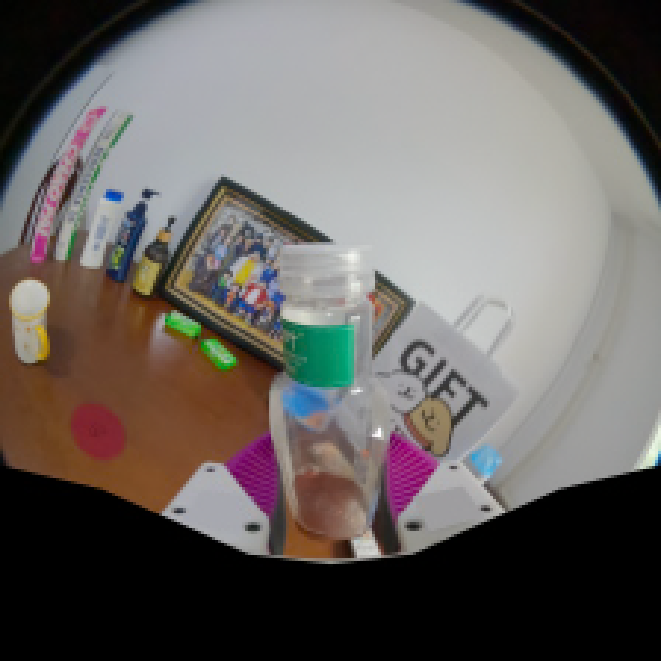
Camera distance of the reddish wooden table at (134,379)? Measure in cm. Tell me briefly.
The z-distance from the camera to the reddish wooden table at (134,379) is 31.6cm.
Camera distance of the white gift bag at (452,376)? Measure in cm. Tell me briefly.
The z-distance from the camera to the white gift bag at (452,376) is 45.7cm.
Camera distance of the point at (399,131)? Measure in cm. Tell me briefly.
The z-distance from the camera to the point at (399,131) is 56.3cm.
Camera distance of the point at (202,423)? Measure in cm. Tell me briefly.
The z-distance from the camera to the point at (202,423) is 35.2cm.
Camera distance of the point at (246,290)? Measure in cm. Tell me briefly.
The z-distance from the camera to the point at (246,290) is 59.7cm.
Camera distance of the point at (544,402)? Measure in cm. Tell me briefly.
The z-distance from the camera to the point at (544,402) is 89.4cm.
Not the pixel distance, the real one: how far is the white gift bag at (452,376) from the point at (399,131)? Measure in cm. Tell me briefly.
The distance of the white gift bag at (452,376) from the point at (399,131) is about 67.7cm.
What's the depth to the point at (523,219)? Measure in cm. Tell me briefly.
From the lens, the point at (523,219) is about 68.5cm away.
